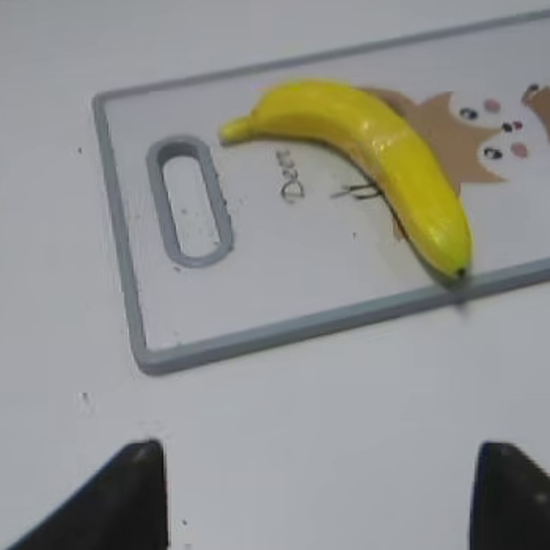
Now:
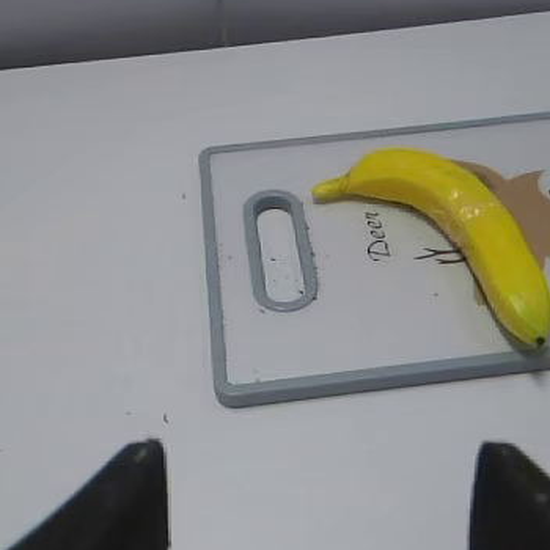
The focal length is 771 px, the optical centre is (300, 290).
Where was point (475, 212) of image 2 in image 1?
[387, 143]
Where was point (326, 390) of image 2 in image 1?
[251, 345]
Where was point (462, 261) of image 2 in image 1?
[379, 195]
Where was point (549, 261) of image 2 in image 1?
[464, 187]
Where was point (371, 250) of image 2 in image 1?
[285, 192]
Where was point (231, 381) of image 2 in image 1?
[151, 347]
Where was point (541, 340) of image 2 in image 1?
[462, 270]
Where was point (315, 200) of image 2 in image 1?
[222, 142]
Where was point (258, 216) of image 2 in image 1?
[163, 165]
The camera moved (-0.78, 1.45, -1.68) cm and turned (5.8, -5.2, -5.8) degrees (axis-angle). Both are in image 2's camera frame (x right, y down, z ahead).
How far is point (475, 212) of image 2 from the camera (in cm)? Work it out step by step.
Same point in image 1: (387, 143)
Lens distortion: small
Without the rotation = (387, 143) rotated by (-5.8, 5.2, 5.8) degrees = (468, 234)
Shift in y = 234 - 212 = 22 px
Pixels from centre = 234 - 290 = -56 px
Depth = (focal length × move down - pixels from centre × move ahead) / shift = (771 × 1.45 - (-56) × (-1.68)) / 22 = (1117.95 - 94.08) / 22 = 1023.87 / 22 = 46.5 cm
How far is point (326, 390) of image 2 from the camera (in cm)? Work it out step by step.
Same point in image 1: (251, 345)
Lens distortion: small
Without the rotation = (251, 345) rotated by (-5.8, 5.2, 5.8) degrees = (311, 422)
Shift in y = 422 - 390 = 32 px
Pixels from centre = 422 - 290 = 132 px
Depth = (focal length × move down - pixels from centre × move ahead) / shift = (771 × 1.45 - 132 × (-1.68)) / 32 = (1117.95 - (-221.76)) / 32 = 1339.71 / 32 = 41.9 cm
